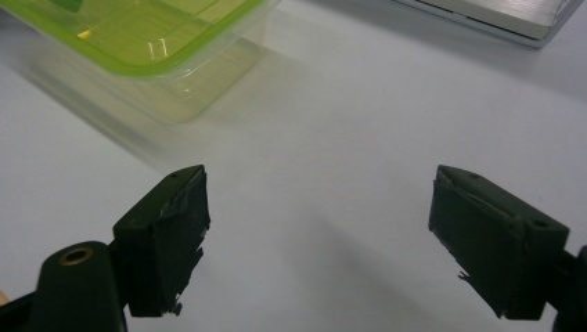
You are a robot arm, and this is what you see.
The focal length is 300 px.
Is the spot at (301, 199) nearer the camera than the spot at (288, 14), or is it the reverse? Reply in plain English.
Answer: The spot at (301, 199) and the spot at (288, 14) differ in depth, and the closer of them is the spot at (301, 199).
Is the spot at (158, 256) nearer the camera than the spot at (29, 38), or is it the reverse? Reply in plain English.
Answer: The spot at (158, 256) and the spot at (29, 38) differ in depth, and the closer of them is the spot at (158, 256).
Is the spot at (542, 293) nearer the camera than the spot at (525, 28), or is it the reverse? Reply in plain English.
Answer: The spot at (542, 293) and the spot at (525, 28) differ in depth, and the closer of them is the spot at (542, 293).
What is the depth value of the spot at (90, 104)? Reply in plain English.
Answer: Along the camera's viewing axis, the spot at (90, 104) is 18.9 centimetres out.
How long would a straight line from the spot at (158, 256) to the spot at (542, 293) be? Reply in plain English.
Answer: From the spot at (158, 256) to the spot at (542, 293) it is 8.3 centimetres.
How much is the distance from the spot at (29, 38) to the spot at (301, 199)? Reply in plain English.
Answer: The straight-line distance between the spot at (29, 38) and the spot at (301, 199) is 23.9 centimetres.
